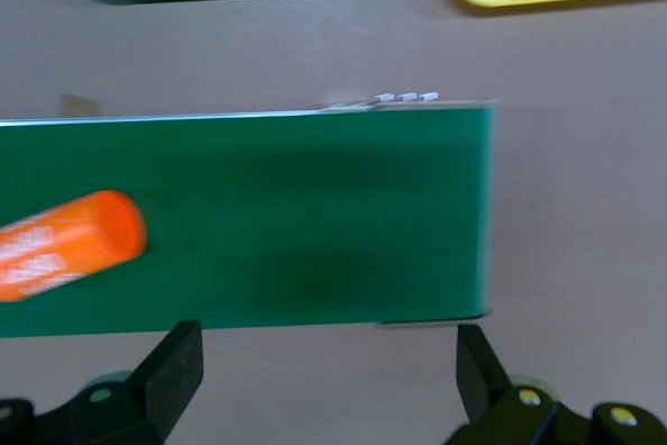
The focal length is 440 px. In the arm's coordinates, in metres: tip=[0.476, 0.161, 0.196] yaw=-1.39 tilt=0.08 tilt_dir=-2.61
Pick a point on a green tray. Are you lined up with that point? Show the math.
Green tray: at (298, 217)
Where the gripper would land: (338, 229)
Offset right in the picture ~ -0.027 m
Offset up in the picture ~ 0.009 m
Picture right, in the arm's axes = (cos(yaw), sin(yaw)) = (cos(-1.39), sin(-1.39)) = (0.180, -0.984)
Picture up, in the arm's axes = (-sin(yaw), cos(yaw)) = (0.984, 0.180)
Move = offset right * picture right + offset up * picture up = -0.027 * (0.180, -0.984) + 0.009 * (0.984, 0.180) = (0.004, 0.028) m
New position = tip + move = (0.476, 0.161) + (0.004, 0.028) = (0.480, 0.189) m
Distance to move = sqrt(0.004**2 + 0.028**2) = 0.028 m
Lined up (within 0.02 m)? 0.028 >= 0.02, so no
